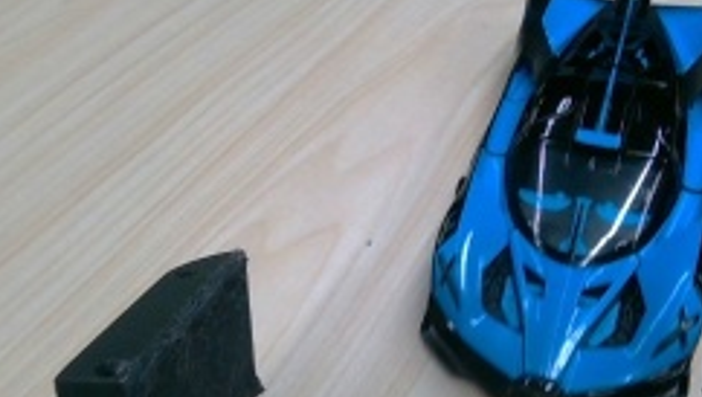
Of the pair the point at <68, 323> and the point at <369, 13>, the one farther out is the point at <369, 13>.
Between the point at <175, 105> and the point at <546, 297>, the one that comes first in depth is the point at <546, 297>.
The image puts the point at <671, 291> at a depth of 0.14 m.
